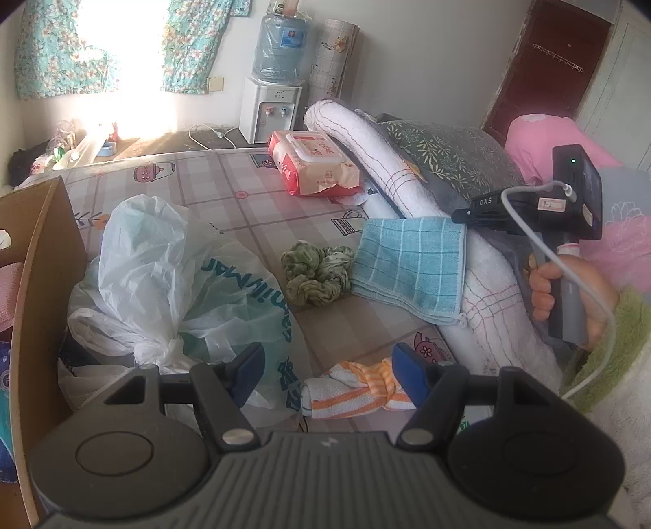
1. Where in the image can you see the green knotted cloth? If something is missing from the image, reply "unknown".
<317, 272>
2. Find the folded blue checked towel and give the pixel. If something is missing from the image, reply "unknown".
<407, 265>
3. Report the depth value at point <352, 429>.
About 24.8 cm.
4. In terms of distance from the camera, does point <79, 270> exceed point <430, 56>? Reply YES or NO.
NO.
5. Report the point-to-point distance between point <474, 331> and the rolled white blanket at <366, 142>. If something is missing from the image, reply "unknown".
About 33.8 cm.
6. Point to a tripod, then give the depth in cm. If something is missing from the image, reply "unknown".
unknown
